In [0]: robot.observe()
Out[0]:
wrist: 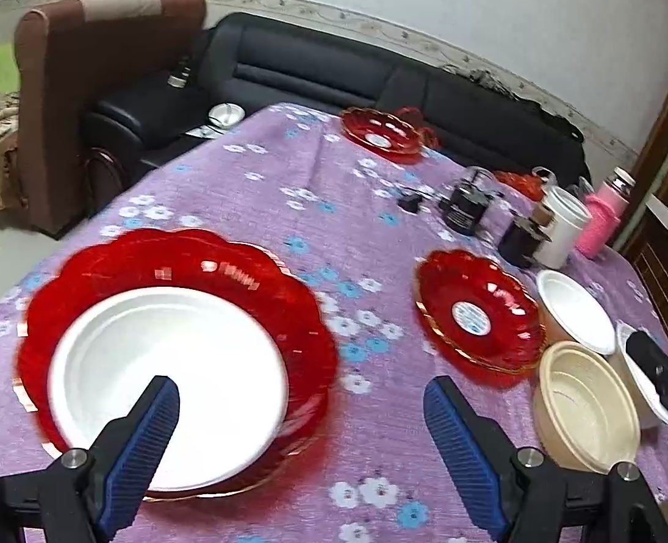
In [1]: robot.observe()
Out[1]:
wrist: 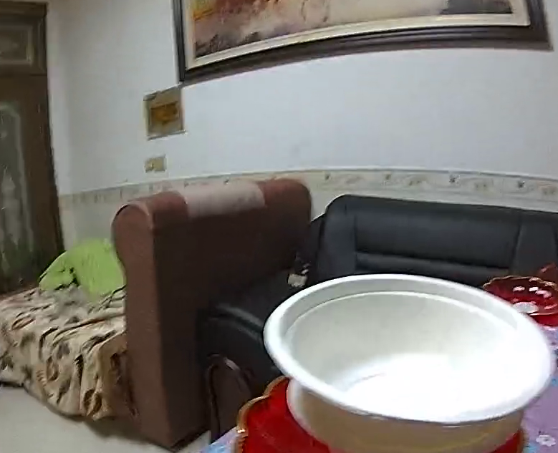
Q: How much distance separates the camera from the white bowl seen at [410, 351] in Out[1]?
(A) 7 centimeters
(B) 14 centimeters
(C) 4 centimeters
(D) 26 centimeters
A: (D) 26 centimeters
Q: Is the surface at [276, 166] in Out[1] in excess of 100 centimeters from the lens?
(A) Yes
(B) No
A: (A) Yes
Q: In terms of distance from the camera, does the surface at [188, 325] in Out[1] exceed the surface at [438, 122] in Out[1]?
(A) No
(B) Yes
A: (A) No
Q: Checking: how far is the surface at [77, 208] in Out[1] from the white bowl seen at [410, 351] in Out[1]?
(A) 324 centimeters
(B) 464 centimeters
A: (A) 324 centimeters
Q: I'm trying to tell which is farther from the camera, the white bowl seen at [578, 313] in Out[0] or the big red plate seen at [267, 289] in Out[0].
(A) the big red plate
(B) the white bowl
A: (B) the white bowl
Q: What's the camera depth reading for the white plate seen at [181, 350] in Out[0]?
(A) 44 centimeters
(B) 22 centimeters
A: (B) 22 centimeters
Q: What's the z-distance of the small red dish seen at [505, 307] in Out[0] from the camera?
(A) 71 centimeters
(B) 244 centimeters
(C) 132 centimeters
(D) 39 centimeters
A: (D) 39 centimeters
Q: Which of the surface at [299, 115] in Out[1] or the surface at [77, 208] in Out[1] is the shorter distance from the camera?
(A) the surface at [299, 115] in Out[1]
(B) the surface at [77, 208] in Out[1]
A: (A) the surface at [299, 115] in Out[1]
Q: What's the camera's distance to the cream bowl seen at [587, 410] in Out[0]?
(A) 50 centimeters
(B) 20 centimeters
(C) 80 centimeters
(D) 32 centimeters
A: (D) 32 centimeters
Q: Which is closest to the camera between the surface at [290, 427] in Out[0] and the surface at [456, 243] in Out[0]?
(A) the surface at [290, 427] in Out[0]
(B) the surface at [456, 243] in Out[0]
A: (A) the surface at [290, 427] in Out[0]
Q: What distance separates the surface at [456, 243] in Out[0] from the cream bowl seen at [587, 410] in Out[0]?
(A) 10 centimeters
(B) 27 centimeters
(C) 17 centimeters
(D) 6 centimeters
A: (B) 27 centimeters
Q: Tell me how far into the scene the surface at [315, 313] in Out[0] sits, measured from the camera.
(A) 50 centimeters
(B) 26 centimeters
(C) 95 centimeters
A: (B) 26 centimeters
